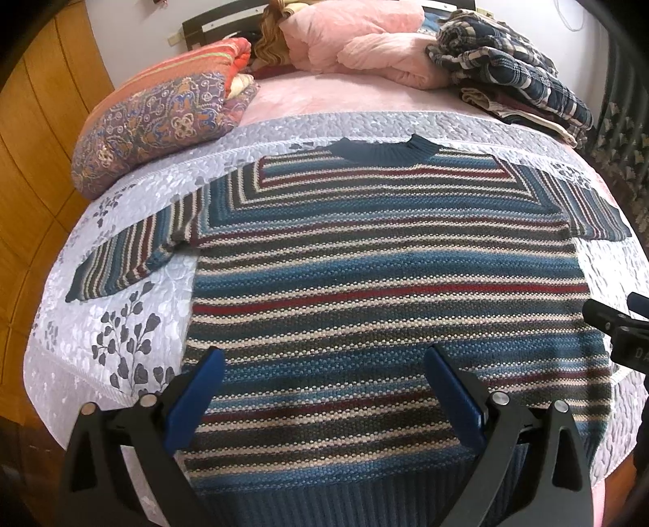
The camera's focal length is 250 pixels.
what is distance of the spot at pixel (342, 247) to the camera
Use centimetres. Approx. 27.5 centimetres
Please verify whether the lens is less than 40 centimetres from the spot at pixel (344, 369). Yes
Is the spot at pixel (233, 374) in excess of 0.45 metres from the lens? No
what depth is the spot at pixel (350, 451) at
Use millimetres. Approx. 167 millimetres
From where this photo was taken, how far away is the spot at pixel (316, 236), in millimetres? Approx. 287 millimetres
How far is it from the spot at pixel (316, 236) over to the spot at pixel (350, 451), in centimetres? Approx. 22.6 centimetres
